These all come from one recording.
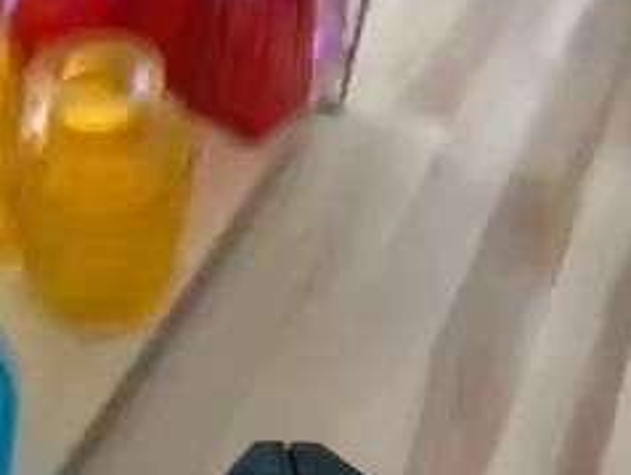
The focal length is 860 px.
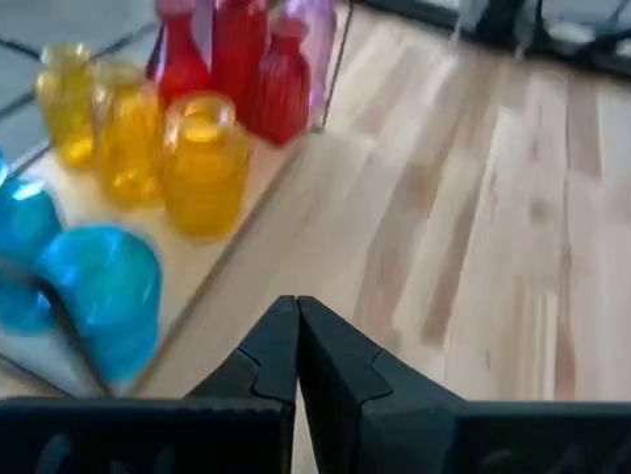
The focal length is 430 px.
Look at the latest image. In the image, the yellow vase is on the left.
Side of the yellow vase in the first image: left.
